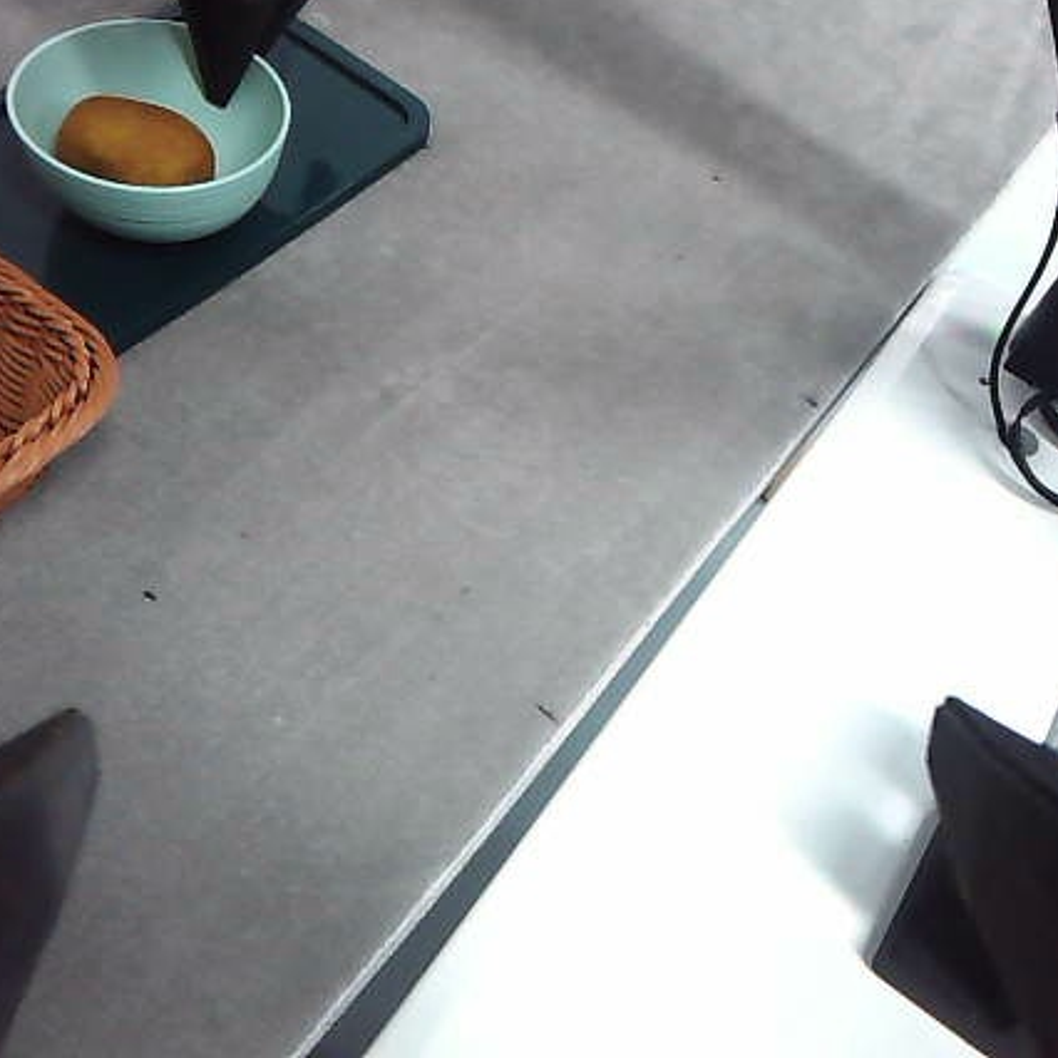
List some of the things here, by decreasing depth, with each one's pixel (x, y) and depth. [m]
light green bowl: [142, 58], 0.547 m
brown bread roll: [113, 137], 0.502 m

